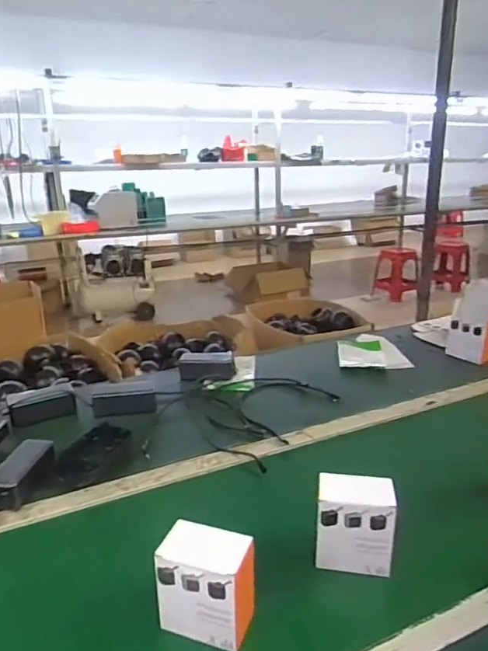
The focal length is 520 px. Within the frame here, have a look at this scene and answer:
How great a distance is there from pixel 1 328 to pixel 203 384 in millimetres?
1450

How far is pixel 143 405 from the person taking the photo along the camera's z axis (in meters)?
1.14

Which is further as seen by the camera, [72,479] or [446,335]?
[446,335]

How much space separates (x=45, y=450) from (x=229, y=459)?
12.75 inches

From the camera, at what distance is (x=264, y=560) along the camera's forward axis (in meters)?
0.88

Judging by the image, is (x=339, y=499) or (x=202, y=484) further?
(x=202, y=484)

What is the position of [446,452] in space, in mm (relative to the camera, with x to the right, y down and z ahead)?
(368, 231, 950)

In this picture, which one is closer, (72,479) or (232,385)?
(72,479)

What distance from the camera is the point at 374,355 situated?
1.35 m

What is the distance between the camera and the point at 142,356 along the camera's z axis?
87.43 inches

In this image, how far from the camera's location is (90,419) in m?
1.12

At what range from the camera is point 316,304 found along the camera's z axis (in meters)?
2.61

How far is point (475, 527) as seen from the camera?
0.85 m

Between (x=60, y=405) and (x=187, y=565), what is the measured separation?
627mm

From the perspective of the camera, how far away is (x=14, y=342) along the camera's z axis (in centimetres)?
234.2

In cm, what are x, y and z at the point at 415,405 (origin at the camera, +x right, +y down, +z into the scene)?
(36.4, 17.1, 110.8)

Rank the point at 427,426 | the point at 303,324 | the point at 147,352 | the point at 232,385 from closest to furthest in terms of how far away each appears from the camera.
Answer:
the point at 427,426
the point at 232,385
the point at 147,352
the point at 303,324

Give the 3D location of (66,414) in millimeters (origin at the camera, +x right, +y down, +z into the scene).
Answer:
(-378, 190, 1102)

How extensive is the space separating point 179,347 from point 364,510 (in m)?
1.67

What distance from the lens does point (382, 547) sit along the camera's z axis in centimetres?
68.3

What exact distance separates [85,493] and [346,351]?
80.3 cm

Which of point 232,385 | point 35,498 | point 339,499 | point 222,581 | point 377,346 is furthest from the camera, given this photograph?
point 377,346

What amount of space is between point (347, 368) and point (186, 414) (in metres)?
0.48
